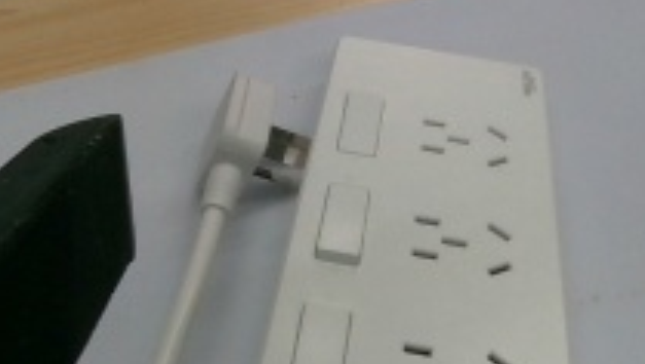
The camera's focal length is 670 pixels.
**Question:** Which has more distance from the camera: the point at [408, 146] or the point at [328, 7]?
A: the point at [408, 146] B: the point at [328, 7]
**Answer:** B

**Question:** How far is the loose plug at [251, 137] from me, looking through this camera?
A: 225 millimetres B: 69 millimetres C: 124 millimetres D: 38 millimetres
**Answer:** A

**Question:** Along the viewing direction, how far away is the point at [300, 112]?
A: 601 millimetres B: 1297 millimetres C: 279 millimetres D: 129 millimetres
**Answer:** C

**Question:** When you look at this photo, can you tell me which of the two, the point at [578, 350] or the point at [319, 75], is positioned farther away from the camera that took it?
A: the point at [578, 350] B: the point at [319, 75]
**Answer:** B

**Question:** How far does the point at [489, 340] lie from the point of view of this shot?
A: 745 millimetres B: 99 millimetres C: 381 millimetres D: 194 millimetres
**Answer:** D

**Question:** What's the depth of the point at [128, 347] in this frame?
A: 213 millimetres B: 432 millimetres C: 878 millimetres D: 105 millimetres
**Answer:** A

**Question:** Measure the loose plug at [251, 137] to the point at [328, 7], straight line.
A: 50 millimetres B: 108 millimetres C: 73 millimetres D: 159 millimetres
**Answer:** D

**Question:** If you measured straight from the point at [128, 347] to the point at [408, 146] with a ruler, what would you get?
A: 38 millimetres B: 55 millimetres C: 79 millimetres D: 113 millimetres
**Answer:** D

